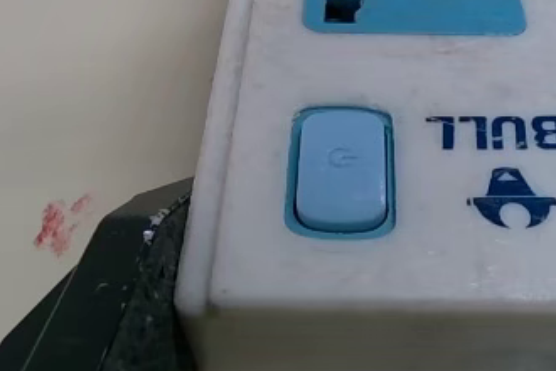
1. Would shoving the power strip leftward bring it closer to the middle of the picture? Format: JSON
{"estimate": "yes"}
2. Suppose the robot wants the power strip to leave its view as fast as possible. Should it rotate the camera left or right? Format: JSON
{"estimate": "left"}
